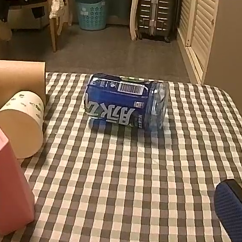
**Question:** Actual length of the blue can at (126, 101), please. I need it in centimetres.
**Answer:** 11.2 centimetres.

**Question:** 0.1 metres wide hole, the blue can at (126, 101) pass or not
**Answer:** Yes.

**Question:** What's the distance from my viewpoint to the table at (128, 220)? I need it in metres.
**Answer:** 0.243 metres.

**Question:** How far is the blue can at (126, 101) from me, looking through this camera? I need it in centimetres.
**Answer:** 34.1 centimetres.

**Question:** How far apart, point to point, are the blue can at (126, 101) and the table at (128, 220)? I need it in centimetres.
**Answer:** 15.5 centimetres.

